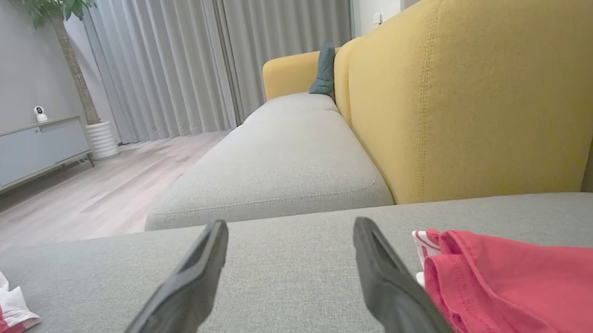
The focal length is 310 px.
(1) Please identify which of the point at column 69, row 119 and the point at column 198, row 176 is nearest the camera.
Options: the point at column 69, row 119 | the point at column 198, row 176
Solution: the point at column 198, row 176
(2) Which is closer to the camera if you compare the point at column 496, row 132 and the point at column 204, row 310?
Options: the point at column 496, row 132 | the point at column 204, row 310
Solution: the point at column 204, row 310
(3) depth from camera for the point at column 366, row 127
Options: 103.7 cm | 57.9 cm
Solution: 103.7 cm
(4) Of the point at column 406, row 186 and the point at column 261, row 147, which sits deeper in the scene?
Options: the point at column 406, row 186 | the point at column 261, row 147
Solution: the point at column 261, row 147
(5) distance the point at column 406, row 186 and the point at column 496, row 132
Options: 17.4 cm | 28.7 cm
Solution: 17.4 cm
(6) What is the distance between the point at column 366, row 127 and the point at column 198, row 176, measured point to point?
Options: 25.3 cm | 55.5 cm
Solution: 55.5 cm
